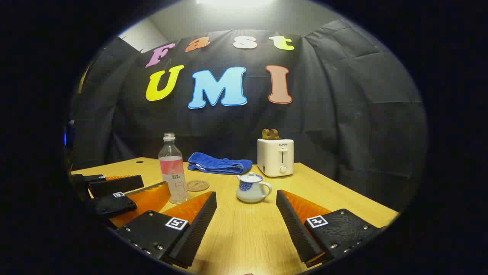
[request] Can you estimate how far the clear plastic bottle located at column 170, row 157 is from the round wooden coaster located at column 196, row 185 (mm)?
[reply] 187 millimetres
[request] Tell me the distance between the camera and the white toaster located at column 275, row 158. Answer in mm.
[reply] 455 millimetres
